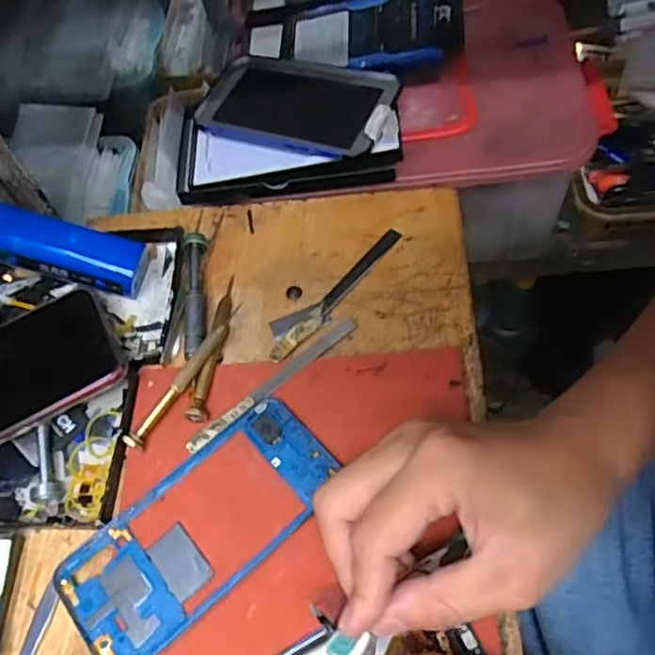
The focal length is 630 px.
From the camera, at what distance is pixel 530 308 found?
3.057 feet

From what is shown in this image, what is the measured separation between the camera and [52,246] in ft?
1.330

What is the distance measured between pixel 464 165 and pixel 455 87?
0.081 m

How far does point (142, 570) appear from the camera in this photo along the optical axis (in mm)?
343

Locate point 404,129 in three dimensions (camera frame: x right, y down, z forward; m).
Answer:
(0.063, -0.163, 0.519)

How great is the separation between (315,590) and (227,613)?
1.86 inches

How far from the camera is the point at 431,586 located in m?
0.257

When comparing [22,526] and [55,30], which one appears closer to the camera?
[22,526]

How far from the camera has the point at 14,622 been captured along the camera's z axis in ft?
1.123

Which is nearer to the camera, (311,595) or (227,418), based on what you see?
(311,595)

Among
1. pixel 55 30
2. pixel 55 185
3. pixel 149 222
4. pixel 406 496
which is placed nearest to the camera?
pixel 406 496

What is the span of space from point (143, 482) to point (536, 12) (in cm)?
51.0

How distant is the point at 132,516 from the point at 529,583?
0.721 feet

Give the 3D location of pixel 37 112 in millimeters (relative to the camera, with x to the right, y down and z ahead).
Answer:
(-295, -218, 640)

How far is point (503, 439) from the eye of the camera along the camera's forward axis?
0.859 feet

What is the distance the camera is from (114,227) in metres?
0.460

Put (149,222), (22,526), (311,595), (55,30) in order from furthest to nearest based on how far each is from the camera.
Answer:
(55,30)
(149,222)
(22,526)
(311,595)

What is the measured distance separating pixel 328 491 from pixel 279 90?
37.0 centimetres

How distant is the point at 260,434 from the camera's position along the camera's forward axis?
372 mm

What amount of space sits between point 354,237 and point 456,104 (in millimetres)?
168

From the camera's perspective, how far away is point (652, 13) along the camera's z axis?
1.652 ft

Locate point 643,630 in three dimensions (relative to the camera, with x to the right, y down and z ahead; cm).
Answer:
(21.8, 20.9, 43.5)

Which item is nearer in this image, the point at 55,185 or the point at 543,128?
the point at 543,128
